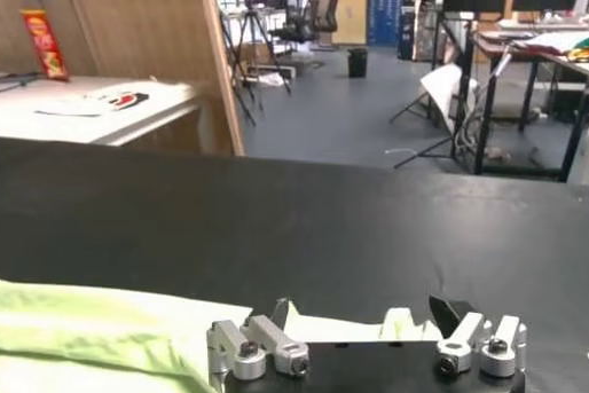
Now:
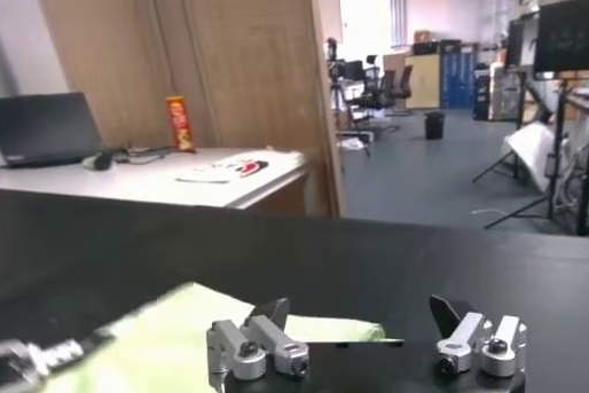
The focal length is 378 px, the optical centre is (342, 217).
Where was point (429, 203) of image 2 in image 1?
[345, 143]
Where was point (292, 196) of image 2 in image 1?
[183, 133]
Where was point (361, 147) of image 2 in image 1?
[282, 83]
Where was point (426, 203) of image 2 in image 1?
[342, 143]
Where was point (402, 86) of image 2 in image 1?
[328, 18]
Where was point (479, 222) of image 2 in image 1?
[390, 162]
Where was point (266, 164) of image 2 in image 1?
[146, 97]
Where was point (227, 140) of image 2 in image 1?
[111, 69]
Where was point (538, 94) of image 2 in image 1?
[453, 35]
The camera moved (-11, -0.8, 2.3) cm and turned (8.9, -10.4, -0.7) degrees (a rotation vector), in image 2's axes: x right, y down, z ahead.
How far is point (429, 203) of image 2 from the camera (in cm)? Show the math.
In image 1: (345, 143)
Lens distortion: small
Without the rotation = (345, 143) rotated by (-8.9, 10.4, 0.7) degrees = (414, 202)
Shift in x = 414 - 429 = -15 px
Pixels from centre = 414 - 342 = 72 px
Depth = (focal length · move right - pixels from centre · move ahead) / shift = (378 · (-11) - 72 · 2.3) / (-15) = (-4158 - 165.6) / (-15) = -4323.6 / (-15) = 288.2 cm
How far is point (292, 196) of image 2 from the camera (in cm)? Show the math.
In image 1: (183, 133)
Lens distortion: small
Without the rotation = (183, 133) rotated by (-8.9, 10.4, 0.7) degrees = (262, 195)
Shift in x = 262 - 292 = -30 px
Pixels from centre = 262 - 342 = -80 px
Depth = (focal length · move right - pixels from centre · move ahead) / shift = (378 · (-11) - (-80) · 2.3) / (-30) = (-4158 - (-184)) / (-30) = -3974 / (-30) = 132.5 cm
